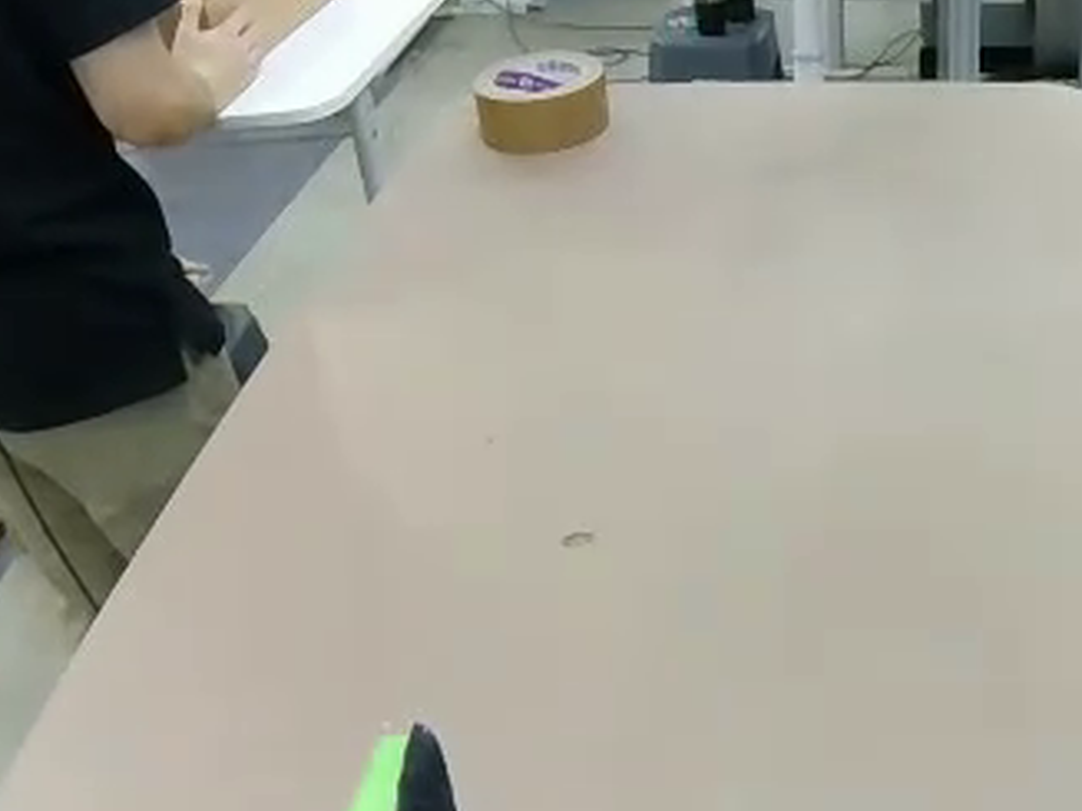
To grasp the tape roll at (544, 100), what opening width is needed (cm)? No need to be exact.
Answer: 11 cm.
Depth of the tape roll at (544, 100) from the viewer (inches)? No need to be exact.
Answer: 37 in.
